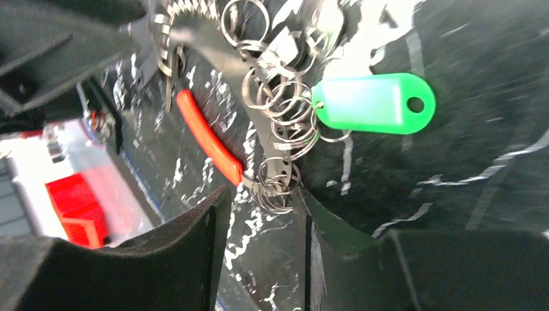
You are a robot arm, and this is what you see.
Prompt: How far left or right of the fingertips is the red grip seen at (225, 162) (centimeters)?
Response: left: 2.5 cm

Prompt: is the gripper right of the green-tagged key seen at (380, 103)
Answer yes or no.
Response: no

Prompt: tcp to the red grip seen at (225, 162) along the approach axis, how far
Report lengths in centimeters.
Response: 3.7 cm

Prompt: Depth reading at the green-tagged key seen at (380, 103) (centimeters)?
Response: 10.2 cm

